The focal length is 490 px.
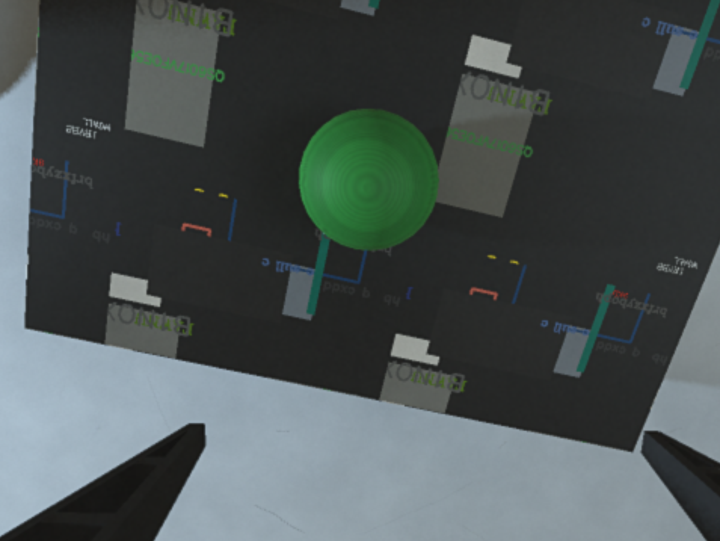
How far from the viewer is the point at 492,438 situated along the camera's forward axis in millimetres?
271

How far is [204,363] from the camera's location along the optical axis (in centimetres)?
17.9

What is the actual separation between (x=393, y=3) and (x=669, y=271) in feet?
0.42

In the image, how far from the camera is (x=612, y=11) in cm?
14.4

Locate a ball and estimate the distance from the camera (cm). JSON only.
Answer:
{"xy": [369, 179], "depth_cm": 12.1}

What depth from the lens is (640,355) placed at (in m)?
0.17

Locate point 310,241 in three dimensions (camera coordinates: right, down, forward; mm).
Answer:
(-17, -10, 166)

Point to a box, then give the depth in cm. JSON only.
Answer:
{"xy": [523, 97], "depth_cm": 15.1}

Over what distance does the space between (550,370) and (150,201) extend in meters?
0.15

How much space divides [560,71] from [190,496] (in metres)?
0.29

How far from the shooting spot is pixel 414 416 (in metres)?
0.27

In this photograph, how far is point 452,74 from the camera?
0.494ft

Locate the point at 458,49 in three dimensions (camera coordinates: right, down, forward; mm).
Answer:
(30, -68, 148)

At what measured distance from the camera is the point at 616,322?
16.9cm

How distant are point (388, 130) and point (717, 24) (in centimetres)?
11.1

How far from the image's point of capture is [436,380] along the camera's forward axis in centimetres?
17.7
